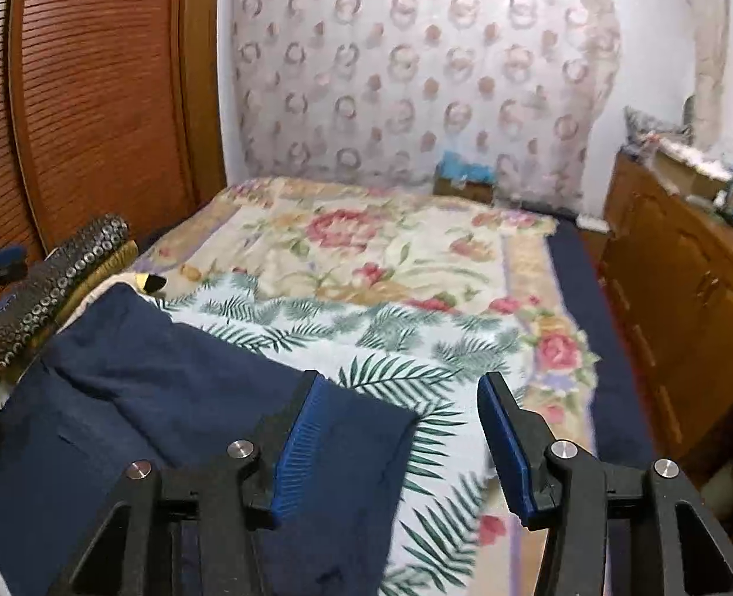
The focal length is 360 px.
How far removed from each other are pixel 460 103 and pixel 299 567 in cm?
205.2

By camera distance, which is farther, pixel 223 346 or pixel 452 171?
pixel 452 171

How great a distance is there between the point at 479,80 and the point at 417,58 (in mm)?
360

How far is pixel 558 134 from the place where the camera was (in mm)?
1654

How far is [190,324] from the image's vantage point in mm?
468

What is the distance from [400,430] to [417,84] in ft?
6.289

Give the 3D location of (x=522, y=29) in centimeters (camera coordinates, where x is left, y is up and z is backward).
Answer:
(-77.6, 141.4, -138.4)

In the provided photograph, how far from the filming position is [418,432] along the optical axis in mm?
341

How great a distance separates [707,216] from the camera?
911 mm

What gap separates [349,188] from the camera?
1501 millimetres

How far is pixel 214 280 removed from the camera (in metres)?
0.937

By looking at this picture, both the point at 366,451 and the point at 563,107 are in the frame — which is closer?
the point at 366,451

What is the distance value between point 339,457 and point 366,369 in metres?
0.115

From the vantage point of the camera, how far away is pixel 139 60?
0.832 m

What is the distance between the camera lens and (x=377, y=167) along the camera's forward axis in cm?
207.2

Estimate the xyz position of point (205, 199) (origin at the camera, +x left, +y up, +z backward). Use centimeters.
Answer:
(71.9, 42.3, -145.4)

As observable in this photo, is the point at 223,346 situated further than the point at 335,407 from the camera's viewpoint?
Yes

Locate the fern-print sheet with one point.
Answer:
(405, 352)
